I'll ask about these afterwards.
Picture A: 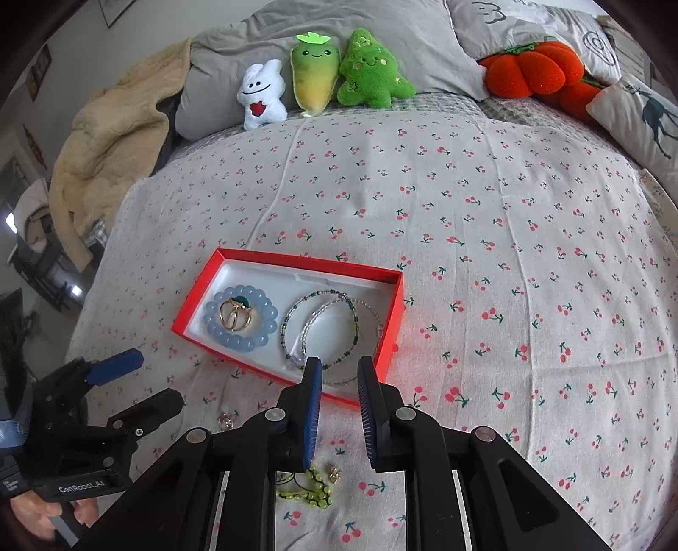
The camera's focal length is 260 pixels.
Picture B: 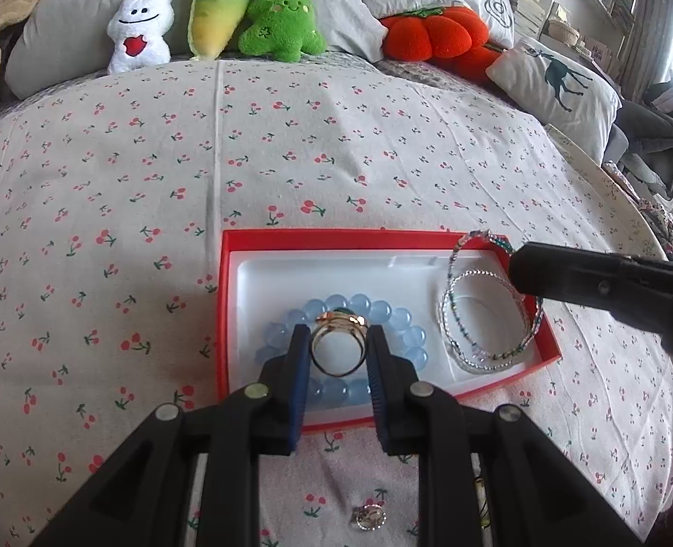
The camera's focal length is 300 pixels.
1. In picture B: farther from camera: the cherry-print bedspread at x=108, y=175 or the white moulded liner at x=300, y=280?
the cherry-print bedspread
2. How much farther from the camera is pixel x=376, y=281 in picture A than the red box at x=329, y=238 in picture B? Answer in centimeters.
3.6cm
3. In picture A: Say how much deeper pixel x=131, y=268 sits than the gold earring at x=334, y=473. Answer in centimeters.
20.1cm
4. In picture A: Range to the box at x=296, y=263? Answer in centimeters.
20.5cm
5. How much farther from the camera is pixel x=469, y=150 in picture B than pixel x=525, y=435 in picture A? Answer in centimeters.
21.2cm
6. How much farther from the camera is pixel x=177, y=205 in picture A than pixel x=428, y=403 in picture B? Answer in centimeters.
33.1cm
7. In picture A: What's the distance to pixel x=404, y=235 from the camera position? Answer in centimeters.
24.6cm
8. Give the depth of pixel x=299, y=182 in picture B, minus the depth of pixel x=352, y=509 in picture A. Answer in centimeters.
9.1cm
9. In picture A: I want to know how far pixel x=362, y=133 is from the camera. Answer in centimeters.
32.0cm
